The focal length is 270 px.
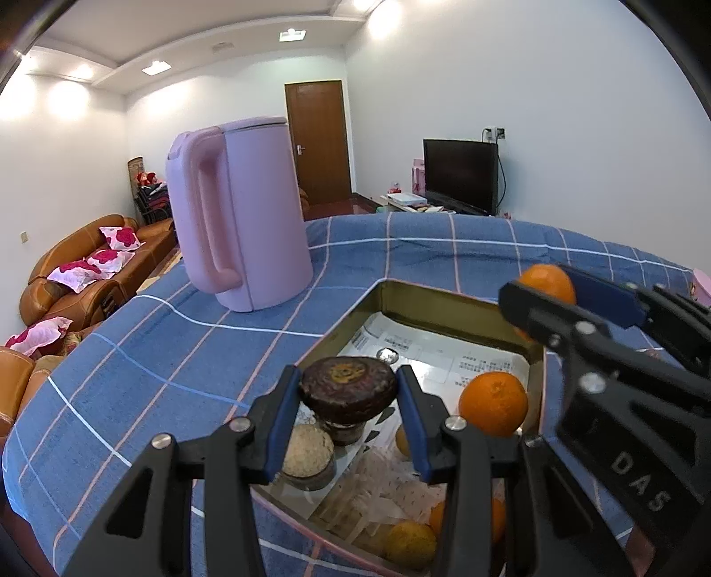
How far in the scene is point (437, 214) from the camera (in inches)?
14.32

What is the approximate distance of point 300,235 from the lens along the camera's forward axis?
0.321 metres

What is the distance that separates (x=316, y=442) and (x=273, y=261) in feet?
0.700

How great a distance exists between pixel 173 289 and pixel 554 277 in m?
0.397

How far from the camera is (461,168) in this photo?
1504 mm

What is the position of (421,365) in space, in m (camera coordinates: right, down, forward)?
(0.060, 0.050, 0.212)

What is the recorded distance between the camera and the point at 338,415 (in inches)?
3.87

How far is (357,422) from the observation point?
0.100m

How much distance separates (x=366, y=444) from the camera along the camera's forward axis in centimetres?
15.8

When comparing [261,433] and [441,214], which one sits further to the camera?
[441,214]

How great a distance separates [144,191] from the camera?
2714 millimetres

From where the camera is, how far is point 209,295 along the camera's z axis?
0.332 m

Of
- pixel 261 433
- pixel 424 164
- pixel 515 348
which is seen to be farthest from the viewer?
pixel 424 164

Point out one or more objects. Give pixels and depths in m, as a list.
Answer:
- dark brown wrinkled fruit [348,387]: 0.103 m
- tin box [449,306]: 0.223 m

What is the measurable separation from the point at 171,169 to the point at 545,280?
265 millimetres

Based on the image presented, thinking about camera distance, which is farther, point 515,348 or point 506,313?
point 515,348

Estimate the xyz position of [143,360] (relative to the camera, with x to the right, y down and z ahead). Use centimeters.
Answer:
(-21.6, 6.0, 22.3)

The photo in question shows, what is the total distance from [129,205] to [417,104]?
13.075ft
